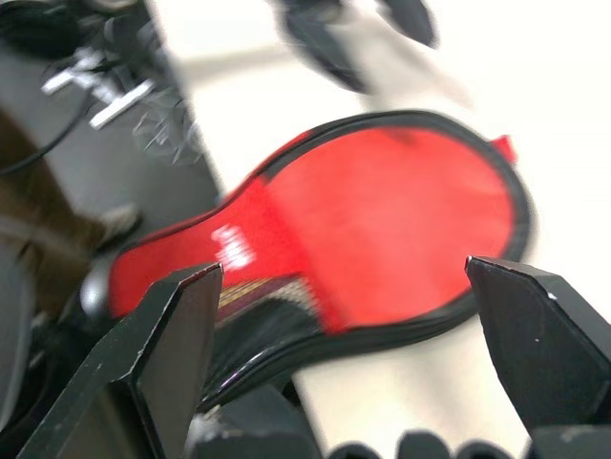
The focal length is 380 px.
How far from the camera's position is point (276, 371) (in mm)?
204

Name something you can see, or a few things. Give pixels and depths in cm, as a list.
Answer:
- case (381,219): 24.8 cm

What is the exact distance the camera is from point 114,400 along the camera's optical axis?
0.190 feet

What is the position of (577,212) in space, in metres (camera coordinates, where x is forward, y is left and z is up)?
(0.252, -0.187, 0.012)

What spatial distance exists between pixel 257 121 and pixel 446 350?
0.772 ft

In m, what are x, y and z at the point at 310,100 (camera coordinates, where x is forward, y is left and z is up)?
(0.338, -0.009, 0.116)

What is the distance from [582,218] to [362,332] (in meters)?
0.17

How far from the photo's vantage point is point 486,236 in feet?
0.77

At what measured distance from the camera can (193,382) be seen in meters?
0.08

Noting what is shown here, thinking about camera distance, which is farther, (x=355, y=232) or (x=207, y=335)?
(x=355, y=232)

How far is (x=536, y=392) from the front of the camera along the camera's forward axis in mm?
74

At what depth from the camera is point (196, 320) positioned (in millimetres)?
84

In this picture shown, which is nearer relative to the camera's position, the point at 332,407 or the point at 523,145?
the point at 332,407

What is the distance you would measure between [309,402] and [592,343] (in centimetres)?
16.7

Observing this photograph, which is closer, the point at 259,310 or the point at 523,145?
the point at 259,310

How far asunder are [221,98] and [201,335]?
31.0 centimetres

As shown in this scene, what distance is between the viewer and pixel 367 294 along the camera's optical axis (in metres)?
0.22

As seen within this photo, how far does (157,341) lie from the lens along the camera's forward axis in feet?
0.21
